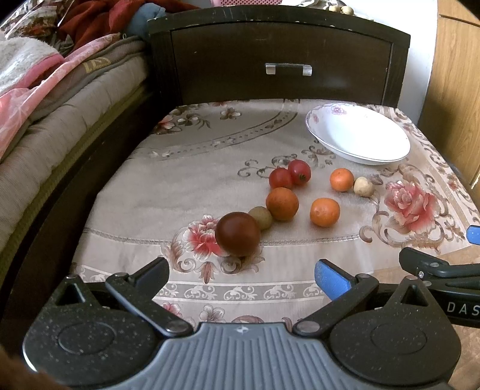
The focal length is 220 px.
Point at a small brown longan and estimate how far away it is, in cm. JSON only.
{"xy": [261, 217], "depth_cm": 21.0}
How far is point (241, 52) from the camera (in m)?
0.333
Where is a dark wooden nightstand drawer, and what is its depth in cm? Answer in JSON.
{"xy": [282, 62], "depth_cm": 34.3}
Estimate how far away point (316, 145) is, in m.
0.316
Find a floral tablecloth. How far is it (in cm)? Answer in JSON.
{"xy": [149, 192], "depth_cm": 25.8}
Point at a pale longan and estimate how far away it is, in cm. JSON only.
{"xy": [363, 186], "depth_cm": 22.7}
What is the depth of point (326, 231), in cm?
21.5
